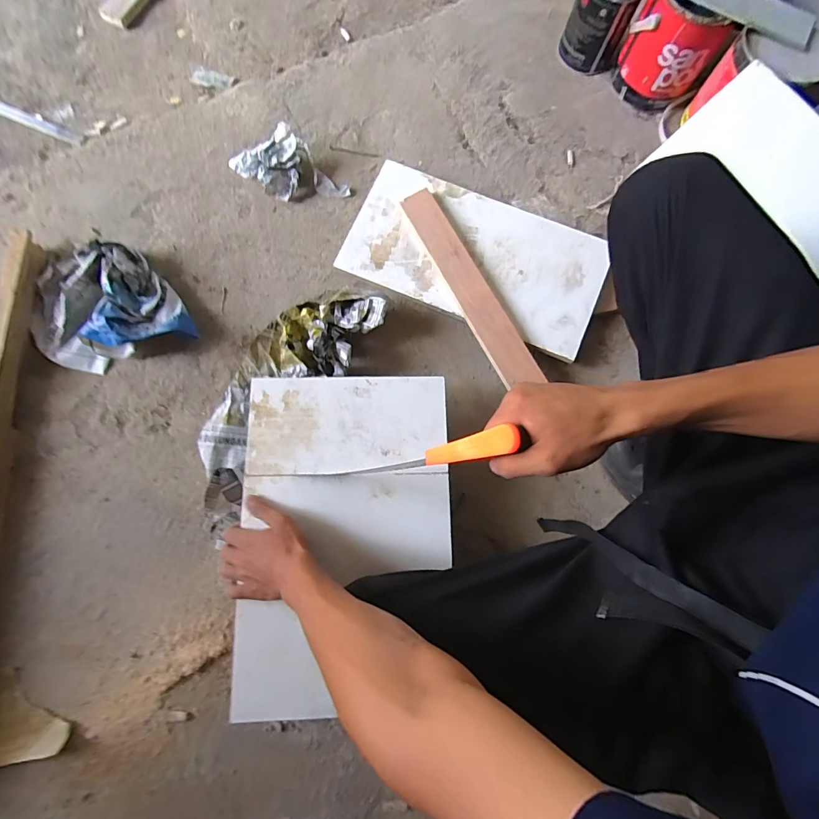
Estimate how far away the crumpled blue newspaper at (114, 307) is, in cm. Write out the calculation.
Endpoints: (33, 342), (172, 286)
True size ≈ 23.4 cm
Size in pixels = √((172 − 33)² + (342 − 286)²) = 150 px
Focal length ≈ 400 px
Distance = focal length × true size ÷ size in pixels = 400 × 23.4 ÷ 150 = 62.4 cm
